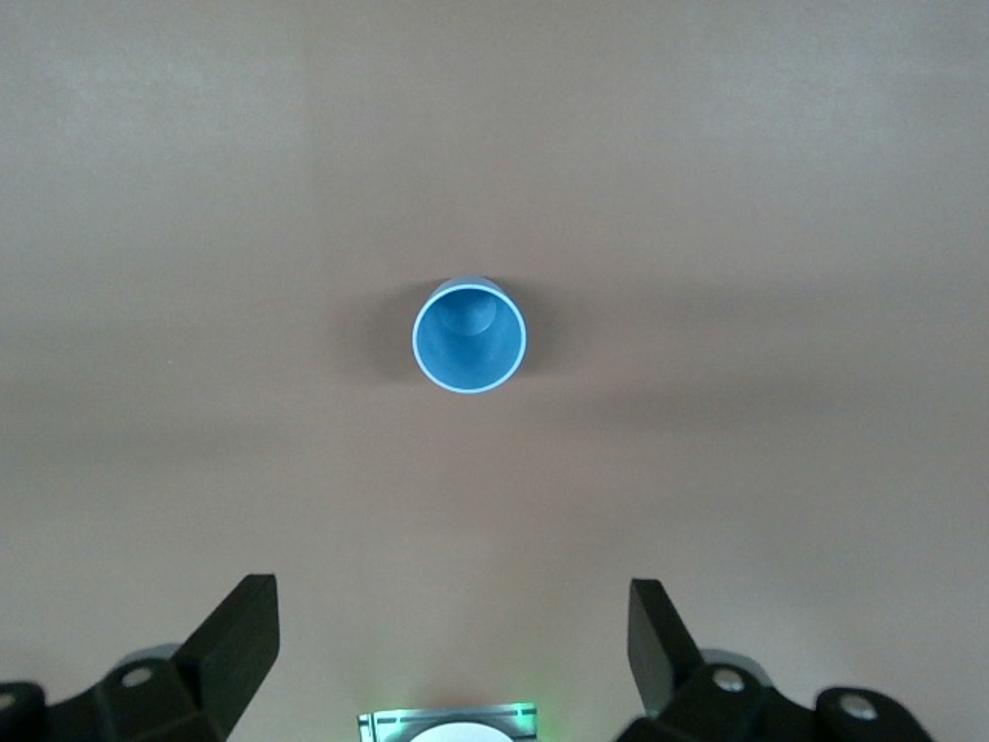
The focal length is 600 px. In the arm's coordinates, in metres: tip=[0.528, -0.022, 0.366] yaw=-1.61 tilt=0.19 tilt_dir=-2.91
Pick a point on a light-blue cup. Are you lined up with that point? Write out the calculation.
Light-blue cup: pixel (469, 336)
Going straight down, the gripper lands at: (459, 318)
Error right in the image: about 0.008 m
Error up in the image: about -0.016 m
Image right, in the arm's axes = (cos(yaw), sin(yaw)) = (cos(-1.61), sin(-1.61)) = (-0.039, -0.999)
Image up, in the arm's axes = (-sin(yaw), cos(yaw)) = (0.999, -0.039)
Move = error right * image right + error up * image up = 0.008 * (-0.039, -0.999) + (-0.016) * (0.999, -0.039) = (-0.016, -0.007) m
Goal = tip + move = (0.528, -0.022) + (-0.016, -0.007) = (0.512, -0.029) m
Length of the move = sqrt((-0.016)^2 + (-0.007)^2) = 0.017 m
Lined up (within 0.02 m)? 0.017 < 0.02, so yes
